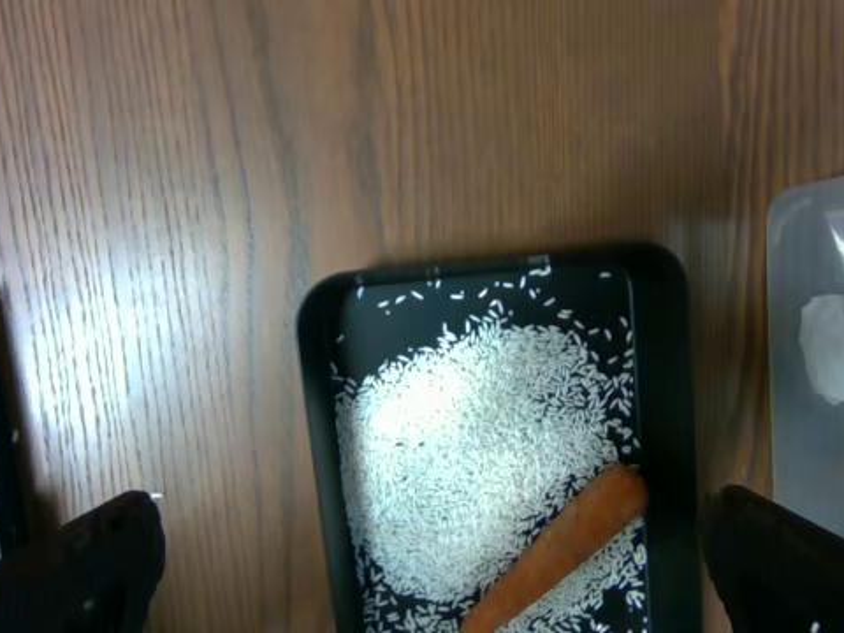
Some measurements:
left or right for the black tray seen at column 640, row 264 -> right
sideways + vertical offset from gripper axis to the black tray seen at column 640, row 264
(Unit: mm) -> right: 111 mm, down: 34 mm
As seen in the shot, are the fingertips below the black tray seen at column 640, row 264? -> yes
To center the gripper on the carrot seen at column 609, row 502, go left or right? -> right
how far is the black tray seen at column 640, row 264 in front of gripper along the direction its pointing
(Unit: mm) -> 209 mm
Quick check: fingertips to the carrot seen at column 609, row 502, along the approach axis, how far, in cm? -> 16 cm
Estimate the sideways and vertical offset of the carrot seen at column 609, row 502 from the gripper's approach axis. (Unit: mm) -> right: 96 mm, down: 147 mm
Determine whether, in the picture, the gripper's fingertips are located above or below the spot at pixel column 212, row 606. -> above
